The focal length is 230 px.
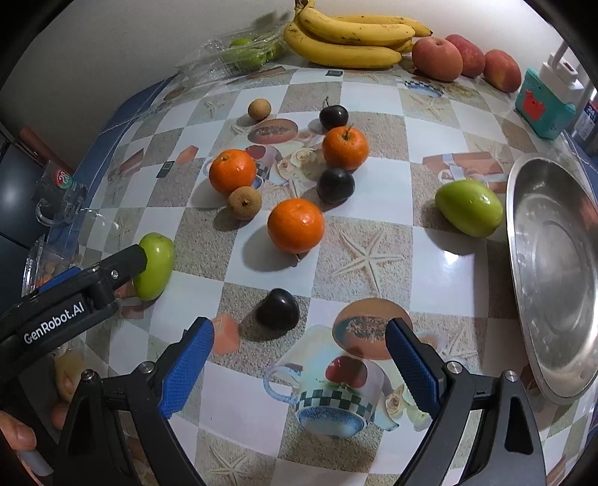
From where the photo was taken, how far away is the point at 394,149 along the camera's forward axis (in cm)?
17.4

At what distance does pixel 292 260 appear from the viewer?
0.531ft

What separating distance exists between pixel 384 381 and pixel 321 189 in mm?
138

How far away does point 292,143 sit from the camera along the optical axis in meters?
0.198

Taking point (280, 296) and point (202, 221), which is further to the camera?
point (202, 221)

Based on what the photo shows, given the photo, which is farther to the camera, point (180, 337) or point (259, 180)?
point (259, 180)

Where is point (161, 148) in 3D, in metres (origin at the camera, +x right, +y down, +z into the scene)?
(-0.185, -0.147, 0.245)

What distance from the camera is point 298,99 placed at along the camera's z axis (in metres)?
0.216

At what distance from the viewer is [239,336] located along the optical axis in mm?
151

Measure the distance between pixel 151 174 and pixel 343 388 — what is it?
301 millimetres

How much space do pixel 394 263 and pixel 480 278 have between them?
0.237 feet

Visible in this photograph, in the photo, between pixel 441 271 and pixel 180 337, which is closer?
pixel 441 271

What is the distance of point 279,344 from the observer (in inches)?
5.71

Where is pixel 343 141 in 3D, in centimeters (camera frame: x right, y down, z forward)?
(3.3, -8.6, 15.2)

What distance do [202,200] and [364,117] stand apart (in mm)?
178

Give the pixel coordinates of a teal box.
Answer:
(541, 106)

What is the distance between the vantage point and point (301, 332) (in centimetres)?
14.5

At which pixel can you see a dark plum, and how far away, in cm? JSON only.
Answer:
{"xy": [277, 309], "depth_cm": 13.2}

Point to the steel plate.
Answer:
(552, 269)

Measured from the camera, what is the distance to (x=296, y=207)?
14.0cm
